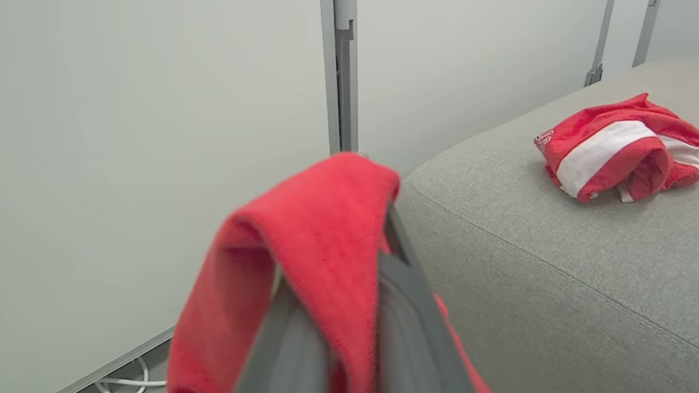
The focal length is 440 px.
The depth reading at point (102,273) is 62 cm.
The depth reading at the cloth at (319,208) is 8 cm.
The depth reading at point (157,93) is 57 cm.
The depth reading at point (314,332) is 7 cm.
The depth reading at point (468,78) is 101 cm.
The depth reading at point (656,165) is 43 cm.
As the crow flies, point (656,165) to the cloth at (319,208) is 47 cm.
